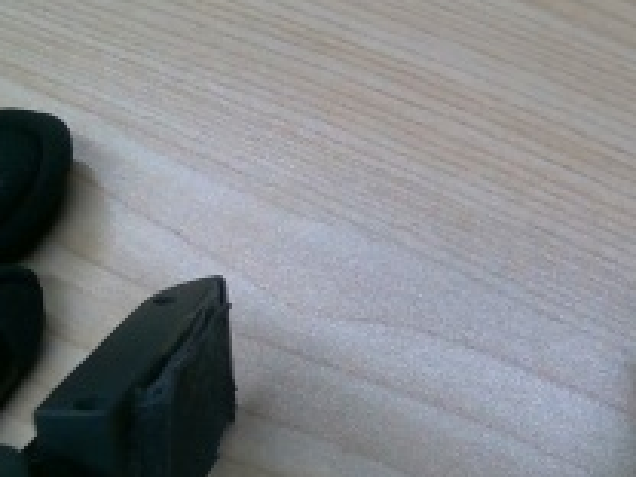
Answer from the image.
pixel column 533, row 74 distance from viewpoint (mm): 140
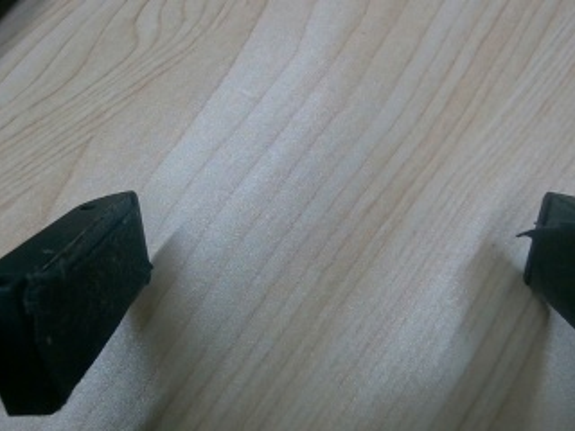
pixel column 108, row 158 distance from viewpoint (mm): 110
